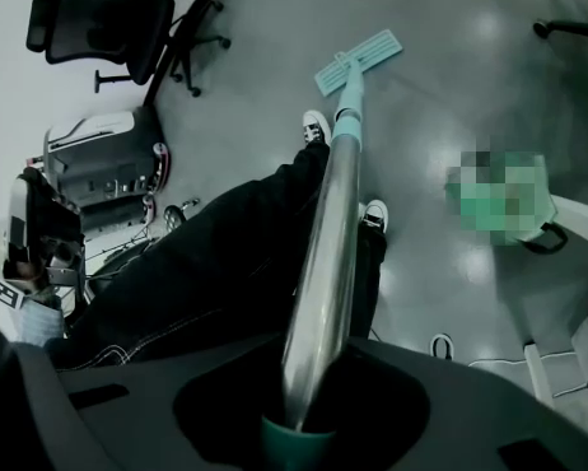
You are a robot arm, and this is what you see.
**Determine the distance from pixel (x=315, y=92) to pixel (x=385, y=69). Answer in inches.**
12.1

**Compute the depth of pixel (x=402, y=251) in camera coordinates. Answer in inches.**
28.7

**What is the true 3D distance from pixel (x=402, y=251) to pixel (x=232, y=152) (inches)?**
43.0

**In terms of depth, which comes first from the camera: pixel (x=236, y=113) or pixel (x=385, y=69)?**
pixel (x=385, y=69)

